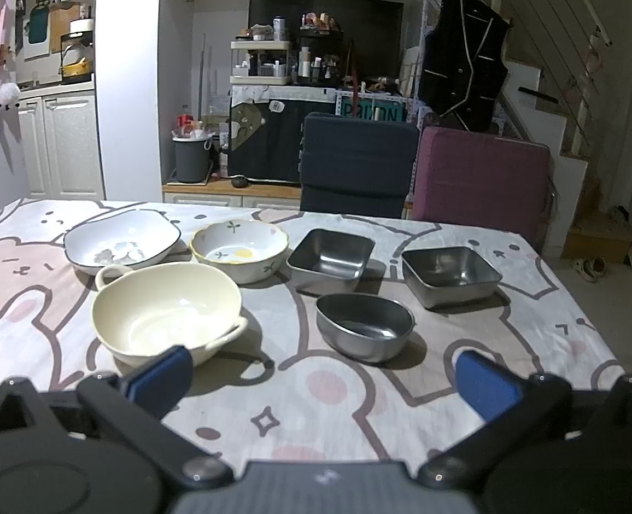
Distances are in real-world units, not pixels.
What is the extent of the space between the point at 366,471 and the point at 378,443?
0.34m

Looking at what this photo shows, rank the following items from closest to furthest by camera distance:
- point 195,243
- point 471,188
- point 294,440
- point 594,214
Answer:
point 294,440, point 195,243, point 471,188, point 594,214

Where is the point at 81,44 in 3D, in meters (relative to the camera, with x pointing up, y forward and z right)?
(1.475, 2.197, -1.634)

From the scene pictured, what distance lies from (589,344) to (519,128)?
1982mm

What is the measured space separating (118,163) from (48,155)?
626 mm

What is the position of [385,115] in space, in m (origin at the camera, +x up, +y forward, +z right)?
(0.783, 2.128, 0.381)

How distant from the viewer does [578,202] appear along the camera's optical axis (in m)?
2.39

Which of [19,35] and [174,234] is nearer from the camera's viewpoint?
[174,234]

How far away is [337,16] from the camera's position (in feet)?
7.35

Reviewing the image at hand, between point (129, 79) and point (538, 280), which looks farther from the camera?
point (129, 79)

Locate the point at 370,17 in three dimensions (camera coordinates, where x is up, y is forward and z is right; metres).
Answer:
(1.509, 2.229, 0.338)

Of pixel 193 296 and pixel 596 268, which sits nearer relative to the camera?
pixel 193 296

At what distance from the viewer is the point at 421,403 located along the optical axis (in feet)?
1.31

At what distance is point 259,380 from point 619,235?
2986 mm

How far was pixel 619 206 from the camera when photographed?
8.453ft

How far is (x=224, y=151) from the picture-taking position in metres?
2.44

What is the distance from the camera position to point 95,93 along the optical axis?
210.6 cm

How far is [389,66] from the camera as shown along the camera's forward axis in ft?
7.77

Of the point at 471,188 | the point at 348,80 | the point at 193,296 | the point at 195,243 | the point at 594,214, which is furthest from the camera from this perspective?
the point at 594,214

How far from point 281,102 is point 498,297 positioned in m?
1.92

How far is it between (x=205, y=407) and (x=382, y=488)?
37.1cm

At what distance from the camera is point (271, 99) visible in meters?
2.19

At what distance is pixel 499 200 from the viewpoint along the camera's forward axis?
2.07 meters
